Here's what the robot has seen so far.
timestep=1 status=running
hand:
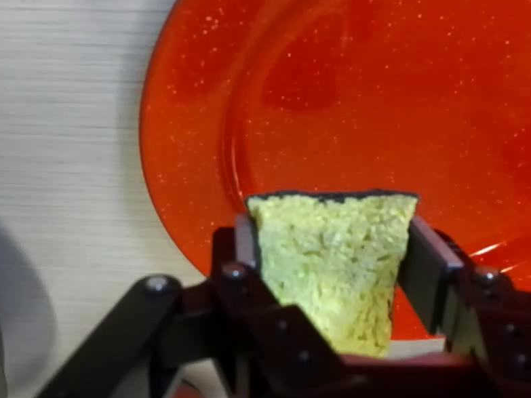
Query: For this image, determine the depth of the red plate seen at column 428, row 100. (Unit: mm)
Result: About 225 mm.
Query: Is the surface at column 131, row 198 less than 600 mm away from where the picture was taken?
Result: Yes.
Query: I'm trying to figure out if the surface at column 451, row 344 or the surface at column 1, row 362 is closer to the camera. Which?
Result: The surface at column 451, row 344.
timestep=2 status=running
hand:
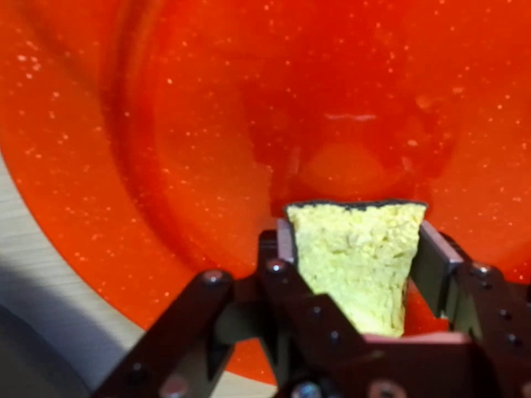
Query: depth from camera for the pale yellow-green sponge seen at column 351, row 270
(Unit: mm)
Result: About 154 mm.
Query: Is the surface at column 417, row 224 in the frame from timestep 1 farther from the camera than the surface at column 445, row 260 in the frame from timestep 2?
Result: Yes.
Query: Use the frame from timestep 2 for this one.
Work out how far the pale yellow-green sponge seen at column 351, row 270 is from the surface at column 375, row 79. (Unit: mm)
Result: About 70 mm.
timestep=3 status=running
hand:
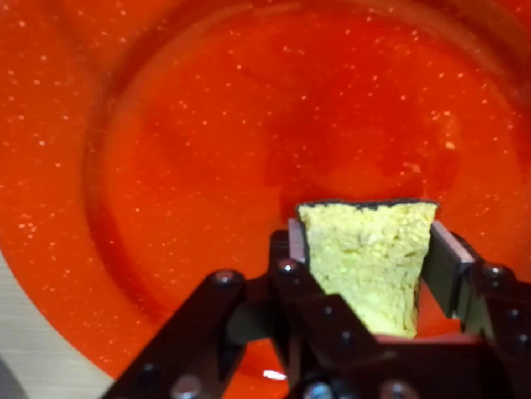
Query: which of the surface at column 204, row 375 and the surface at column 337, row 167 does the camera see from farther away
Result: The surface at column 337, row 167.
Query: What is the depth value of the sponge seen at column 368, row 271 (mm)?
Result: About 151 mm.
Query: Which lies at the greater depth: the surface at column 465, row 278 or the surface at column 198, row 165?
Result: The surface at column 198, row 165.
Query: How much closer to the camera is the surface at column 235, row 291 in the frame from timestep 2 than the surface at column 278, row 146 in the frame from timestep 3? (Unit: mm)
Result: 37 mm.
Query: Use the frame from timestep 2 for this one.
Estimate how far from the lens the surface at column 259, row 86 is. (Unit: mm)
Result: About 144 mm.
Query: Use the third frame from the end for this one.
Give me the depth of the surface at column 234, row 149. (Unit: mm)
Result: About 231 mm.
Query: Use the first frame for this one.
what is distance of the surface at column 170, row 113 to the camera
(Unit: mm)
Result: About 205 mm.
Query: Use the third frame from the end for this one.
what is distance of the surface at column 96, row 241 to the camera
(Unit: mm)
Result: About 285 mm.
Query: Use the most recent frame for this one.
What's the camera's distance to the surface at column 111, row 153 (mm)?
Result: About 167 mm.
